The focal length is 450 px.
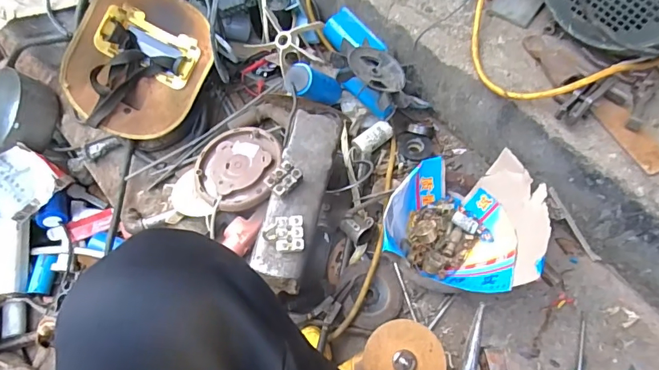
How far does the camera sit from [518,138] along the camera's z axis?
68.5 cm

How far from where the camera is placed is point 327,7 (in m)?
0.88

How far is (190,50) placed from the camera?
2.531 ft

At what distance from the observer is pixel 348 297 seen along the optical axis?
0.65 meters

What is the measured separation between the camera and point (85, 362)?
0.770 ft

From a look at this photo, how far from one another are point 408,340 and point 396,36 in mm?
496

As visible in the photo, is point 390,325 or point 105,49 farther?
point 105,49

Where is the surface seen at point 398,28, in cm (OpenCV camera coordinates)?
(11.6, -26.1, 76.0)

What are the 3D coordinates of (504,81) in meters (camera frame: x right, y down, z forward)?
(0.254, -0.150, 0.660)

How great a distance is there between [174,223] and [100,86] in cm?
25.8

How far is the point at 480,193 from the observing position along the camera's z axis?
2.265 feet

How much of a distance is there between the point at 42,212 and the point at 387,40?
0.71 m

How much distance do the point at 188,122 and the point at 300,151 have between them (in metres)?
0.26

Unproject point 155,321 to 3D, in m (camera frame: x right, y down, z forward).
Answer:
(-0.088, 0.069, 0.229)

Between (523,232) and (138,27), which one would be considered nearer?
(523,232)

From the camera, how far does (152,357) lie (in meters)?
0.23

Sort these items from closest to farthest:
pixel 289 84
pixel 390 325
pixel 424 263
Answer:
pixel 390 325
pixel 424 263
pixel 289 84

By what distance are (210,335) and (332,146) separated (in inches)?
17.08

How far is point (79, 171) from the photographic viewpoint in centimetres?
88.8

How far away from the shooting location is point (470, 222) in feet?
2.25

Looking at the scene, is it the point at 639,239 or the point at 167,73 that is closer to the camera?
the point at 639,239

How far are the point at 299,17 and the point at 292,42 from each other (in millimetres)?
83

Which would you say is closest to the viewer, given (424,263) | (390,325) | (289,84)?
(390,325)
